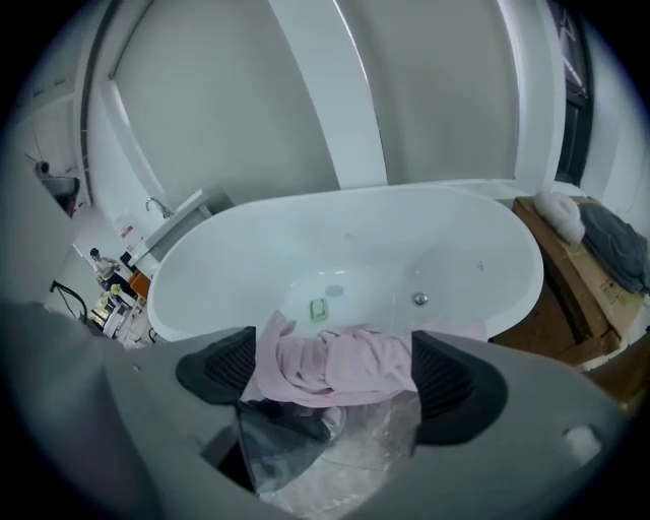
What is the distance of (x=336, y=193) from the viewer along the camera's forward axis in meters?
0.653

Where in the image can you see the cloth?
(339, 362)

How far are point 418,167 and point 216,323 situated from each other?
1.261m

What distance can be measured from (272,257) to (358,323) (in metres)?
0.590

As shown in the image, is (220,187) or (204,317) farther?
(220,187)

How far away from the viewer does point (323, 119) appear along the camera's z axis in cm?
47.5

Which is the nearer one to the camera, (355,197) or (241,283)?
(355,197)

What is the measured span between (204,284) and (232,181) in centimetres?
73.2

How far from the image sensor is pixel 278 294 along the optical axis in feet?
2.872

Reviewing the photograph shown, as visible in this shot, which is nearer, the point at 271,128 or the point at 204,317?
the point at 204,317

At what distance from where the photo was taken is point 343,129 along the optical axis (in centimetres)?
49.3

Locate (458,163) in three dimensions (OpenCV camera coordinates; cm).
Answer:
(68.4, -48.1, 59.4)

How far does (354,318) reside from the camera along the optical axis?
69.5 cm

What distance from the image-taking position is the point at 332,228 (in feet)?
2.504

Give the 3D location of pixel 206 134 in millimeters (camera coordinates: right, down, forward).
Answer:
(-780, -760, 667)

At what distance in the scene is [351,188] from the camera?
66.6 cm

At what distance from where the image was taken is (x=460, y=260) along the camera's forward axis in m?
0.505

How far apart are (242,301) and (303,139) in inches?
36.19
